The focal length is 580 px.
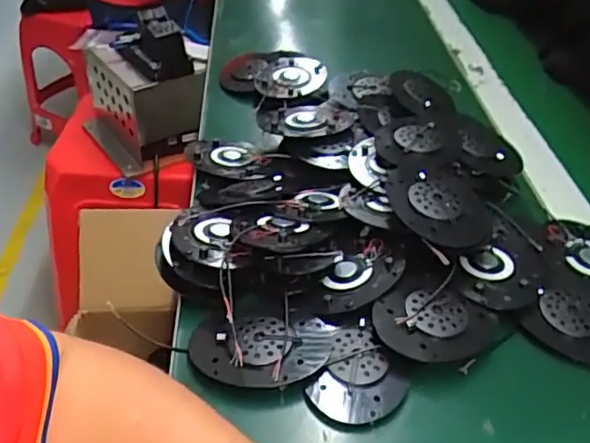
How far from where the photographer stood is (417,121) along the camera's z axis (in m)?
0.500

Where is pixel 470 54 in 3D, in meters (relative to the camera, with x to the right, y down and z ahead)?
(0.213, -0.202, 0.699)

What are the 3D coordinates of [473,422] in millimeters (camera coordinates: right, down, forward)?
(104, 117, 335)

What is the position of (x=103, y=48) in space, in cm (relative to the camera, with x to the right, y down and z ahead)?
(-29.5, -26.6, 88.5)

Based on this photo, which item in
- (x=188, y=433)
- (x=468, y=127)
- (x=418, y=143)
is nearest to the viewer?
(x=188, y=433)

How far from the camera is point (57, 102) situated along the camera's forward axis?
5.985 feet

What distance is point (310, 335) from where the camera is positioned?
0.365 metres

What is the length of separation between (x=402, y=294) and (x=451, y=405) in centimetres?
7.6

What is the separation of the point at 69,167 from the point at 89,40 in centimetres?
21.0

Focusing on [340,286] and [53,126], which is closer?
[340,286]

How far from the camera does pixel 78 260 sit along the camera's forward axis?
0.954 metres

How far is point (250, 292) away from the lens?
1.278ft

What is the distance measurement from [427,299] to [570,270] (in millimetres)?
123

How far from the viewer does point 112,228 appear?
0.927 metres

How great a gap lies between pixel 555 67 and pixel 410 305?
53.2 centimetres

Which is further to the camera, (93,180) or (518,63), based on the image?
(93,180)

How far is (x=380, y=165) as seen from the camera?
46.4 cm

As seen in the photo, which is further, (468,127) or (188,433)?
(468,127)

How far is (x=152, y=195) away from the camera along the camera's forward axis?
0.939 metres

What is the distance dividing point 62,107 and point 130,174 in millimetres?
1040

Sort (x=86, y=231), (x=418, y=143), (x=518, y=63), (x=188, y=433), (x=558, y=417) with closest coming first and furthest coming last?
1. (x=188, y=433)
2. (x=558, y=417)
3. (x=418, y=143)
4. (x=518, y=63)
5. (x=86, y=231)

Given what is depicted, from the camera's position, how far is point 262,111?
54.2cm
